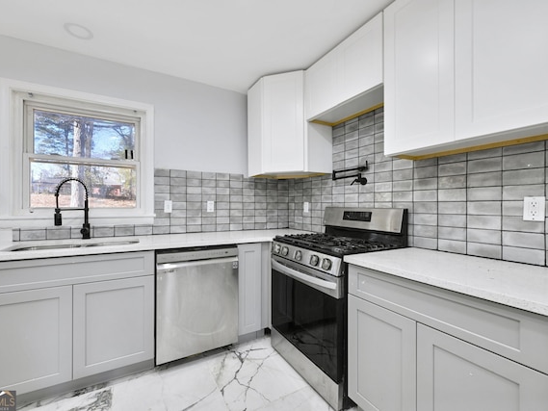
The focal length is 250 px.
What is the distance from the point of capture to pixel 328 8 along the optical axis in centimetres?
161

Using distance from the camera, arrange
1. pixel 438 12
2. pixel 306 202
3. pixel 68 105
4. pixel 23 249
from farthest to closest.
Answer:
pixel 306 202 → pixel 68 105 → pixel 23 249 → pixel 438 12

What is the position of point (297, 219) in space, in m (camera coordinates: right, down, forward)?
(0.26, 0.17, 2.94)

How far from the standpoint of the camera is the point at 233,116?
2.76 metres

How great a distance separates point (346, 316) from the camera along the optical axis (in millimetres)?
1501

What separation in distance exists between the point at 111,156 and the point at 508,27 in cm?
273

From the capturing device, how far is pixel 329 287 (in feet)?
4.98

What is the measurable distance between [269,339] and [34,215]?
2193mm

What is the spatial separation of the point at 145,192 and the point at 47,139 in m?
0.85

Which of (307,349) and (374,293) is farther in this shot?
(307,349)

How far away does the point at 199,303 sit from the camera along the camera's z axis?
1893 millimetres

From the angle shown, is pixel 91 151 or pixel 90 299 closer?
pixel 90 299

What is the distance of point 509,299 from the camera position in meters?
0.86

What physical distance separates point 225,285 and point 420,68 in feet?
6.27

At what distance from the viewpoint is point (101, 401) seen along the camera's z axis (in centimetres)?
150

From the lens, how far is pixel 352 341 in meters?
1.47

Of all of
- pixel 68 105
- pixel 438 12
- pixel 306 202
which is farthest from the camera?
pixel 306 202

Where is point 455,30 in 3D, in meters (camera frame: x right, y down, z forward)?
(0.88, -0.85, 1.27)

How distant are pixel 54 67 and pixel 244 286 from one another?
2331mm

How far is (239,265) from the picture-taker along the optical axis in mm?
2090

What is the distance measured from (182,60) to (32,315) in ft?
7.03

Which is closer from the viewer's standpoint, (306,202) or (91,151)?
(91,151)

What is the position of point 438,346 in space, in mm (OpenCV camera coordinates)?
(680, 583, 1080)
